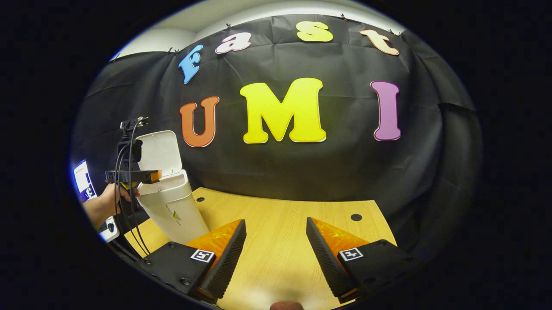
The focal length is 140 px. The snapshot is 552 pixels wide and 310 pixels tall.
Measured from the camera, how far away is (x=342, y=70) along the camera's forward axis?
0.412 m

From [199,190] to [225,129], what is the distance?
0.516 meters

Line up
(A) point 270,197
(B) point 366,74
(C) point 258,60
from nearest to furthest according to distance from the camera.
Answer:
(B) point 366,74
(C) point 258,60
(A) point 270,197

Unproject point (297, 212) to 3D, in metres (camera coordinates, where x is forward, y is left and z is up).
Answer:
(0.594, -0.100, -0.283)

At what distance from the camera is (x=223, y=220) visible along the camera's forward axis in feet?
1.765

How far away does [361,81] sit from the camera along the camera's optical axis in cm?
39.9

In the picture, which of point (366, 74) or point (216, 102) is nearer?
point (366, 74)

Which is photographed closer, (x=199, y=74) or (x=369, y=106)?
(x=369, y=106)

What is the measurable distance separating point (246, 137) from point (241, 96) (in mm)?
224

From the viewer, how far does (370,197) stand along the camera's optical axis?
1.856 feet

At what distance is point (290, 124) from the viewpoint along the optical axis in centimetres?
54.2

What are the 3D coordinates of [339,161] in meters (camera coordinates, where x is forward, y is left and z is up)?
(0.539, -0.266, -0.012)

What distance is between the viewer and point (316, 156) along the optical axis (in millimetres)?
555

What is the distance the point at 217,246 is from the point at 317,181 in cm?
57.1

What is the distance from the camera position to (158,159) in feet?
1.406

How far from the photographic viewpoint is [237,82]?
543 millimetres

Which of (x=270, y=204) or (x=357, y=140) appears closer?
(x=357, y=140)

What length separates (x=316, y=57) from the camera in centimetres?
42.6

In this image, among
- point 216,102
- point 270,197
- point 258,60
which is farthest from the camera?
point 270,197

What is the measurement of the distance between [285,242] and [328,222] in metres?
0.213

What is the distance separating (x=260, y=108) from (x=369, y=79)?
20.21 inches

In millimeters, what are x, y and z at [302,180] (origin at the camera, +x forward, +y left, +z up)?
(620, -119, -112)

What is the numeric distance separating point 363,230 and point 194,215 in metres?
0.638
